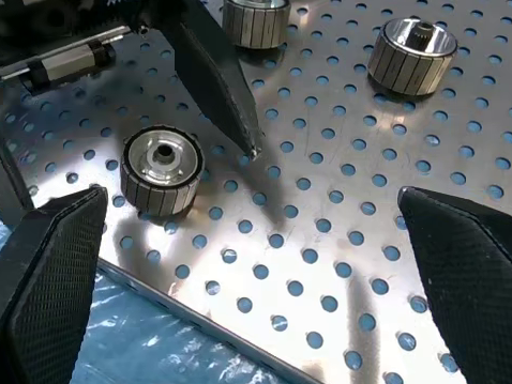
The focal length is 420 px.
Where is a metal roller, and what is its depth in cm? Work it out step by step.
Position in the image: (412, 55)
Edge pixels: (397, 92), (425, 22)
Size in pixels = √((425 - 397)² + (92 - 22)²) = 75 px
True size ≈ 3.4 cm
Distance from the camera = focal length × true size / size in pixels = 420 × 3.4 / 75 = 19.0 cm
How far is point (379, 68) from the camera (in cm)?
19.9
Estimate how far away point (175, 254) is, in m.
0.174
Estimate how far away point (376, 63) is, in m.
0.200
